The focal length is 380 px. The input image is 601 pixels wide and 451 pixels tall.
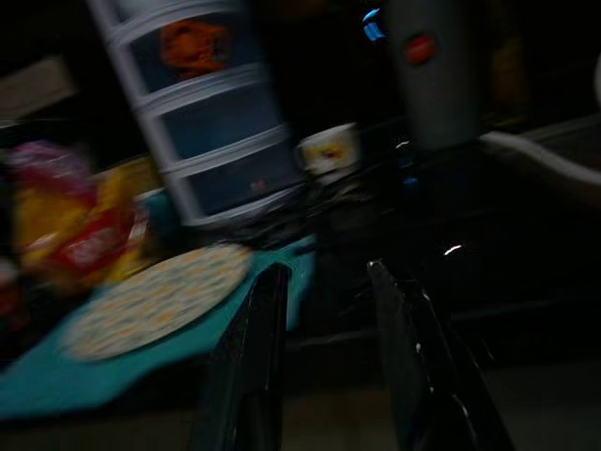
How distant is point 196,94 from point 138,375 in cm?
42.5

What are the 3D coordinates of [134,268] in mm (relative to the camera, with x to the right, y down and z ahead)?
(-228, 60, 518)

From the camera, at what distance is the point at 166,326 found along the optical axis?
33.9 cm

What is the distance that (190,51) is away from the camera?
1.809 ft

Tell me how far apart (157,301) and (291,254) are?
0.491 feet

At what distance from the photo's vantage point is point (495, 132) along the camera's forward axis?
637 millimetres

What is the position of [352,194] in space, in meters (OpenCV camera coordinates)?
(0.071, -0.041, 0.543)

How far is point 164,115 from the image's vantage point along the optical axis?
1.972 feet

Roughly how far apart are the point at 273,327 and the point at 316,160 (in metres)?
0.600

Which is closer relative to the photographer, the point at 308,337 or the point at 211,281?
the point at 308,337

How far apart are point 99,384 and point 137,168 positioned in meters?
0.509

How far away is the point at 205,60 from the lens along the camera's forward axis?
0.566m

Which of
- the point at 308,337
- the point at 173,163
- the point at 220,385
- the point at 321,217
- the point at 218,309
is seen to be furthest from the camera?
the point at 173,163

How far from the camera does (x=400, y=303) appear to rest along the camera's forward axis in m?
0.082

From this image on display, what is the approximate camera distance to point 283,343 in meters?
0.076

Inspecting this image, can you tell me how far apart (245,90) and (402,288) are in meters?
0.591

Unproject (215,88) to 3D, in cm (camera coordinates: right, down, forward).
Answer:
(-13.2, -20.4, 57.9)

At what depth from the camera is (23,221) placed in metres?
0.509

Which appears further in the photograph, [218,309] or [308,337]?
[218,309]

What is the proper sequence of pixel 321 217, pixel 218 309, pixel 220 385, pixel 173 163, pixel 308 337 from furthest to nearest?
pixel 173 163, pixel 321 217, pixel 218 309, pixel 308 337, pixel 220 385

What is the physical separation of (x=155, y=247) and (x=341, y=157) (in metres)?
0.326

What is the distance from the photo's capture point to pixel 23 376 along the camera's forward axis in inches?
13.89

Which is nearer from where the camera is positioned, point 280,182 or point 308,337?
point 308,337
